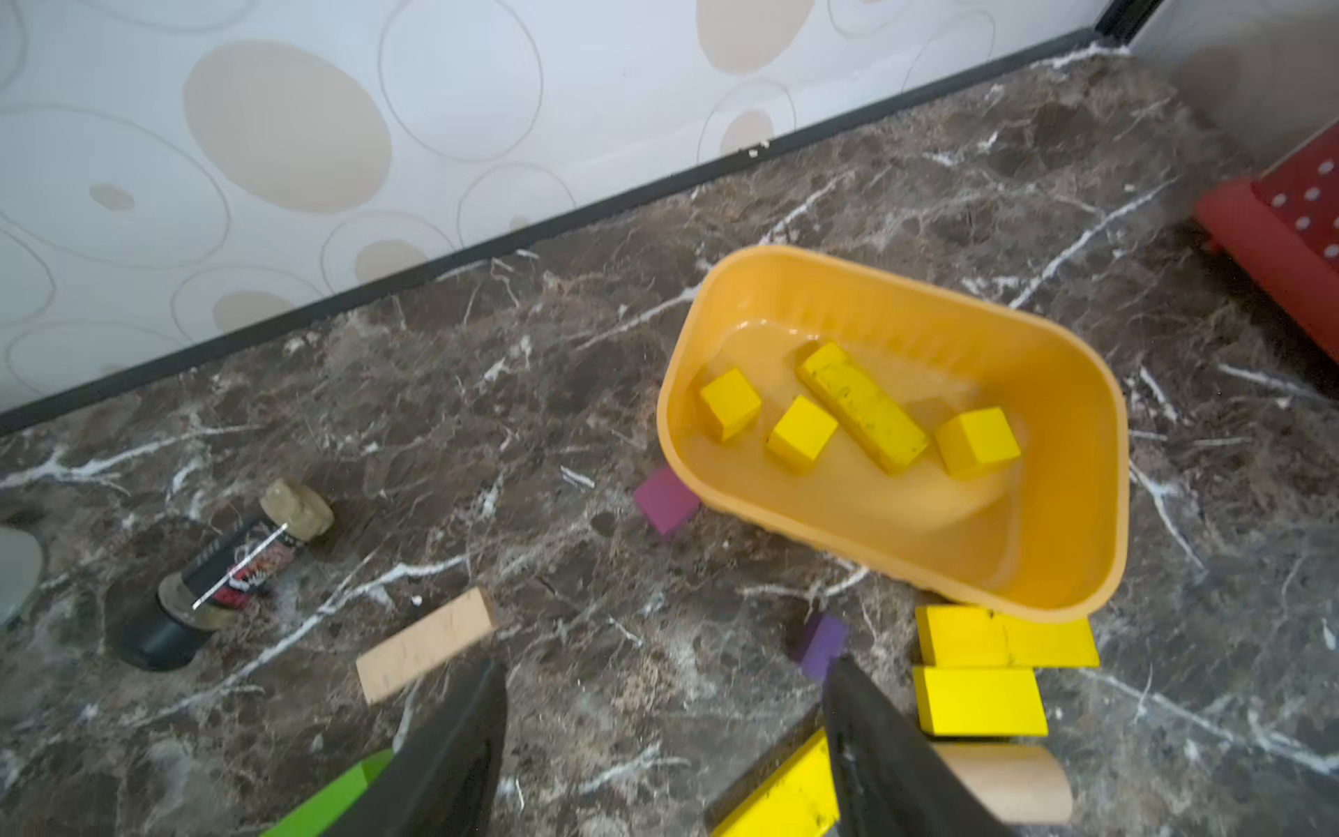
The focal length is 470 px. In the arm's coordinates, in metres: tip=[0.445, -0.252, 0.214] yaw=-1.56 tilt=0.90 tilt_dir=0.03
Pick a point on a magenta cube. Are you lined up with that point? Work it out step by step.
Magenta cube: at (667, 501)
Going straight down, the gripper lands at: (670, 659)
Error right in the image: about -0.001 m
Error up in the image: about 0.080 m
Image right, in the arm's axes = (cos(yaw), sin(yaw)) = (cos(-1.56), sin(-1.56)) = (0.011, -1.000)
Image up, in the arm's axes = (-sin(yaw), cos(yaw)) = (1.000, 0.011)
Move = error right * image right + error up * image up = -0.001 * (0.011, -1.000) + 0.080 * (1.000, 0.011) = (0.080, 0.002) m
New position = tip + move = (0.445, -0.252) + (0.080, 0.002) = (0.525, -0.250) m
Length of the move = sqrt(0.080^2 + 0.002^2) = 0.080 m
Lined up (within 0.02 m)? 0.080 >= 0.02, so no
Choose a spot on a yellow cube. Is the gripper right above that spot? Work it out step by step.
Yellow cube: at (978, 446)
Going straight down, the gripper lands at: (670, 659)
Error right in the image: about 0.186 m
Error up in the image: about 0.109 m
Image right, in the arm's axes = (cos(yaw), sin(yaw)) = (cos(-1.56), sin(-1.56)) = (0.011, -1.000)
Image up, in the arm's axes = (-sin(yaw), cos(yaw)) = (1.000, 0.011)
Move = error right * image right + error up * image up = 0.186 * (0.011, -1.000) + 0.109 * (1.000, 0.011) = (0.111, -0.185) m
New position = tip + move = (0.445, -0.252) + (0.111, -0.185) = (0.556, -0.437) m
Length of the move = sqrt(0.111^2 + (-0.185)^2) = 0.216 m
Lined up (within 0.02 m)? 0.216 >= 0.02, so no
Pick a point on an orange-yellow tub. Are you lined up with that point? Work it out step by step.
Orange-yellow tub: at (1011, 538)
Going straight down, the gripper lands at: (670, 659)
Error right in the image: about 0.212 m
Error up in the image: about 0.064 m
Image right, in the arm's axes = (cos(yaw), sin(yaw)) = (cos(-1.56), sin(-1.56)) = (0.011, -1.000)
Image up, in the arm's axes = (-sin(yaw), cos(yaw)) = (1.000, 0.011)
Move = error right * image right + error up * image up = 0.212 * (0.011, -1.000) + 0.064 * (1.000, 0.011) = (0.066, -0.211) m
New position = tip + move = (0.445, -0.252) + (0.066, -0.211) = (0.511, -0.463) m
Length of the move = sqrt(0.066^2 + (-0.211)^2) = 0.221 m
Lined up (within 0.02 m)? 0.221 >= 0.02, so no
